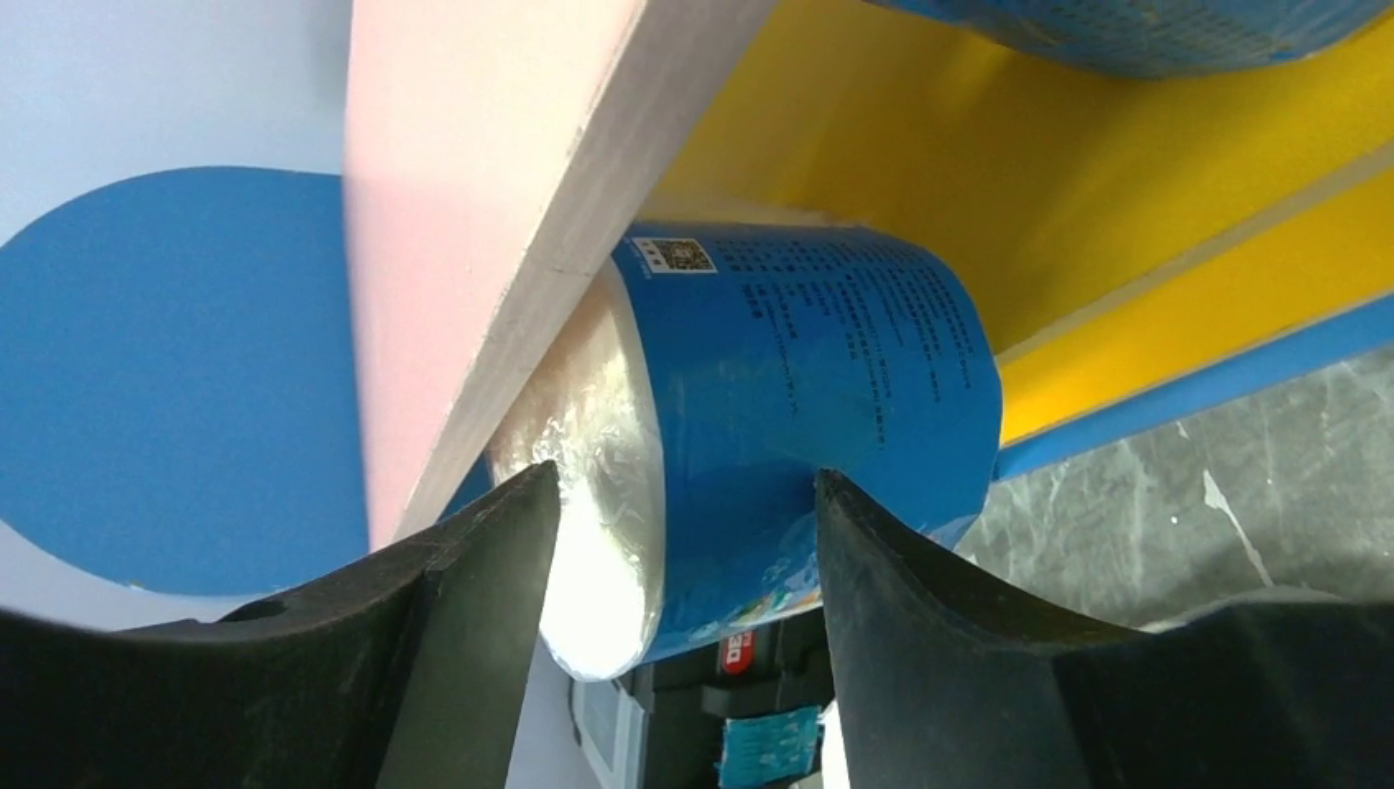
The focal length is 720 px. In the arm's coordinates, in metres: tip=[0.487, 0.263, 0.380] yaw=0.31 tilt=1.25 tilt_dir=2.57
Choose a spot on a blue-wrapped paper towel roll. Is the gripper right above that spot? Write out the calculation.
Blue-wrapped paper towel roll: pixel (771, 354)
Going straight down, the gripper lands at: (682, 480)
Offset right in the image ≈ 0.014 m
Offset up in the image ≈ 0.027 m
Image right, in the arm's axes = (cos(yaw), sin(yaw)) = (cos(0.31), sin(0.31)) = (0.952, 0.305)
Image up, in the arm's axes = (-sin(yaw), cos(yaw)) = (-0.305, 0.952)
Move = offset right * image right + offset up * image up = 0.014 * (0.952, 0.305) + 0.027 * (-0.305, 0.952) = (0.005, 0.030) m
Target = tip + move = (0.487, 0.263) + (0.005, 0.030) = (0.492, 0.293) m
Length of the move = sqrt(0.005^2 + 0.030^2) = 0.030 m
Lined up (within 0.02 m)? 0.030 >= 0.02, so no
